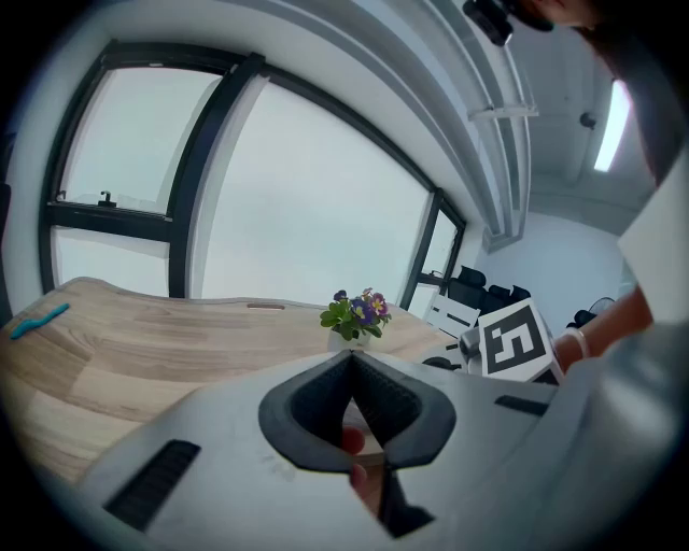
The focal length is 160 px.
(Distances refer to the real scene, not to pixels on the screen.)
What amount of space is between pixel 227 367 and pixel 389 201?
1.249 m

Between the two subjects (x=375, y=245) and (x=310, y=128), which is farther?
(x=375, y=245)

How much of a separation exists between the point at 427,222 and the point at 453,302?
0.766 m

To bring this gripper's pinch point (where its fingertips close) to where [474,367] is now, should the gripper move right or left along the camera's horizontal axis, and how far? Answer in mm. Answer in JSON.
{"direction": "right", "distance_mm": 122}

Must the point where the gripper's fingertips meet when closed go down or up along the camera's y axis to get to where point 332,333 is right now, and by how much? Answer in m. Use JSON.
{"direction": "down", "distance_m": 0.078}

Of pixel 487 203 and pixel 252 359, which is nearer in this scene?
pixel 252 359

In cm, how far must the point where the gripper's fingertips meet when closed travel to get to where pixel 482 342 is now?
12.4

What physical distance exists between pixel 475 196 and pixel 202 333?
208.8cm

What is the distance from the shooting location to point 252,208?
2.225ft

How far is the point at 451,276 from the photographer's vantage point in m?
1.927

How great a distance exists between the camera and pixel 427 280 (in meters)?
1.664

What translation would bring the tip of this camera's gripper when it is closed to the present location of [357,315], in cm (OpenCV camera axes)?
(1.5, 3.0, 20.4)

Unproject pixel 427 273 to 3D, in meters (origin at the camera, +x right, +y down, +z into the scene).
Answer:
(0.891, 0.002, 1.668)

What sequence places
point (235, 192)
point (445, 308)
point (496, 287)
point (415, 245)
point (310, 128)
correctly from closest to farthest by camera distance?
point (235, 192) → point (310, 128) → point (445, 308) → point (415, 245) → point (496, 287)

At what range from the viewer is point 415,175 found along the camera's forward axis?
45.84 inches

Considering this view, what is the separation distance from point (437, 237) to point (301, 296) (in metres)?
1.494

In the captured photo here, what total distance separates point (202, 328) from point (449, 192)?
1869 mm

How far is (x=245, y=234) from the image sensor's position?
0.698 meters

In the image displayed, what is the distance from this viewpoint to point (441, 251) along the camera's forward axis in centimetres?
174.3

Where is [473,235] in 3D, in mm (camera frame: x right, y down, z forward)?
(1629, -498, 1750)

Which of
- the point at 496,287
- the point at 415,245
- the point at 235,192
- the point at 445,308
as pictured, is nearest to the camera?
the point at 235,192

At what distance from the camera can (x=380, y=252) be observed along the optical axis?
1.221 m

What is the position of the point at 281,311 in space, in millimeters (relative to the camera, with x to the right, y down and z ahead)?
(-205, 120, 485)

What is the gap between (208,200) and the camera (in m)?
0.556

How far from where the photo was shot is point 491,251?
2222 millimetres

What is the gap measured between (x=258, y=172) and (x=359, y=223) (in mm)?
650

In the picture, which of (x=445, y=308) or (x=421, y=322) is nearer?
(x=421, y=322)
